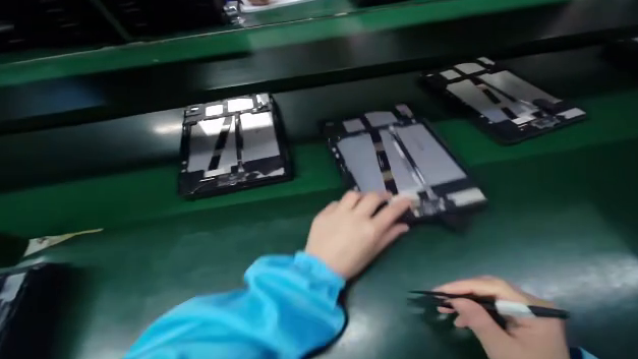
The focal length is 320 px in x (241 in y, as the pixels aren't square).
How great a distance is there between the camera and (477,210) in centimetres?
37.8

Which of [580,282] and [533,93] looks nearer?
[580,282]

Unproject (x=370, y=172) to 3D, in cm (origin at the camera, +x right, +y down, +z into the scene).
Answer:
(6.7, -1.2, 41.8)

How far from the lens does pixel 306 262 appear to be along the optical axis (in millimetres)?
325

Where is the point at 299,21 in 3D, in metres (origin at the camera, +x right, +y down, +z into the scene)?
(-0.050, -0.531, 0.792)

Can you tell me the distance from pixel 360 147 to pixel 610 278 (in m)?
0.338

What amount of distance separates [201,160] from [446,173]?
34.8 cm

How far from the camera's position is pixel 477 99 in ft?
1.639

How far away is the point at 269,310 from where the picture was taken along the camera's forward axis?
0.274 meters

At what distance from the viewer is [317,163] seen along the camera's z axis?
1.505 feet

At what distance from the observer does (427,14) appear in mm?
776

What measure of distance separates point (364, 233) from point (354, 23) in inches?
30.06

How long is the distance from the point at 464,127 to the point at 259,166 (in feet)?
1.013

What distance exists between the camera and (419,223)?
386 millimetres

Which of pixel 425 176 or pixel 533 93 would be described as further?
pixel 533 93

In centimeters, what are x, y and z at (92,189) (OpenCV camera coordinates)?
(-34.2, 1.8, 52.9)

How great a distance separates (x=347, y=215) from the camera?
0.341 meters

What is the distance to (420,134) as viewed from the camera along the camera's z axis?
0.448m

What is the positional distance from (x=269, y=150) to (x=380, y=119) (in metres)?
0.177

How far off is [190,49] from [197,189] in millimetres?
578
